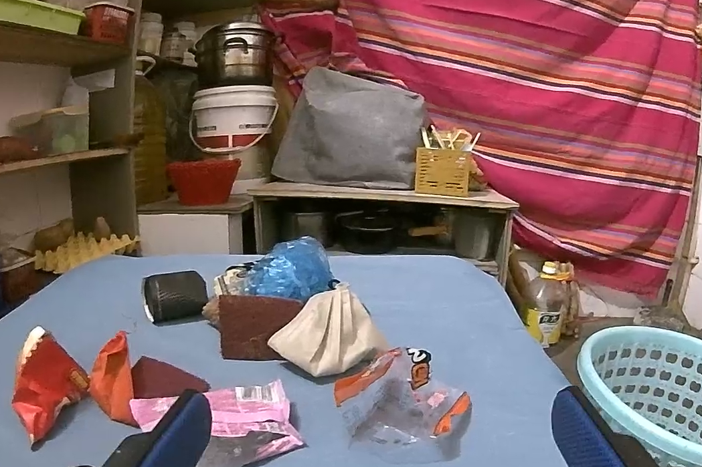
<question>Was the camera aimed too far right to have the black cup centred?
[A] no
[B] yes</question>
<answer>[B]</answer>
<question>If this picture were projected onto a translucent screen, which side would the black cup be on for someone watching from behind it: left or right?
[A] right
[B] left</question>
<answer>[A]</answer>
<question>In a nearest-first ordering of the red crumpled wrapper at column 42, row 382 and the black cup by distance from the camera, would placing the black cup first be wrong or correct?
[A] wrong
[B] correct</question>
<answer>[A]</answer>
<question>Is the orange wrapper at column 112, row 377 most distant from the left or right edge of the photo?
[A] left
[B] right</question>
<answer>[B]</answer>
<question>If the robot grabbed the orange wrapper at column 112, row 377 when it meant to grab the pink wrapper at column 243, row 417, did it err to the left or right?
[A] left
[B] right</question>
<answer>[A]</answer>
